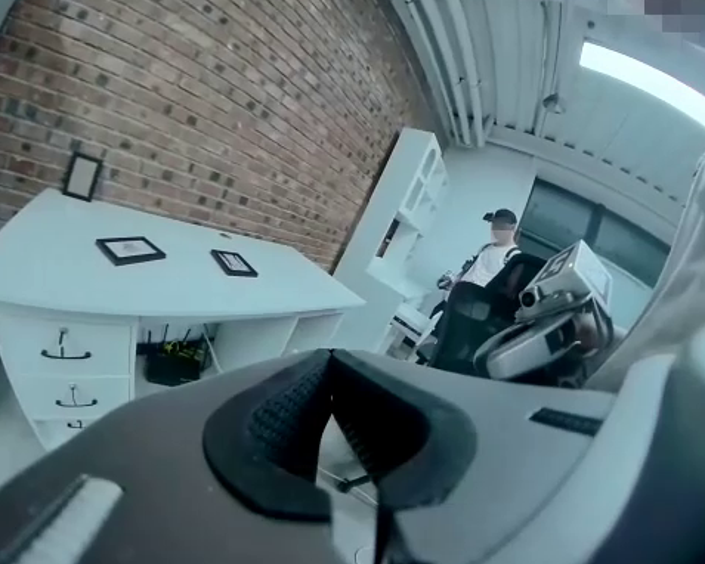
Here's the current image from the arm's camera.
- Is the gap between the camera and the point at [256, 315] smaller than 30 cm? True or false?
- False.
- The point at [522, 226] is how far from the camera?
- It's roughly 245.5 cm from the lens.
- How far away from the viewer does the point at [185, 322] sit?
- Looks like 42.8 cm.
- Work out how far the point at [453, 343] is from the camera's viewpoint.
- I'd say 77.0 cm.
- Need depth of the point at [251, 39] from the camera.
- That's 51.0 cm.
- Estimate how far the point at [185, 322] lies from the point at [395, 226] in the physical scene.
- roughly 210.4 cm
